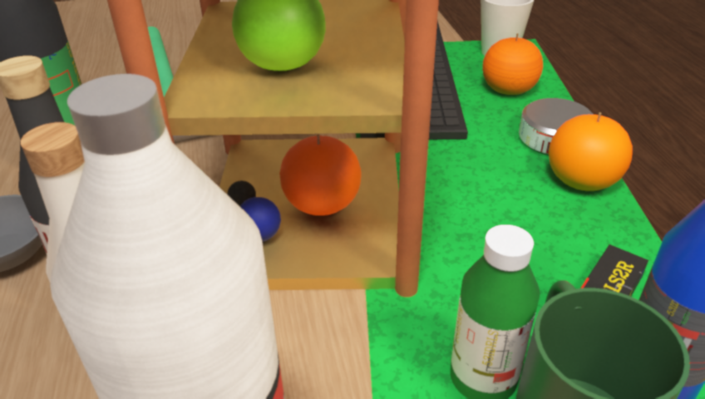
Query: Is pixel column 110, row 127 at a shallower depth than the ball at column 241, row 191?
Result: Yes
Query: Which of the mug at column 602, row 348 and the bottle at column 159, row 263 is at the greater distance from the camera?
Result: The mug
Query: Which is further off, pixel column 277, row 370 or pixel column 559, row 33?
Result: Pixel column 559, row 33
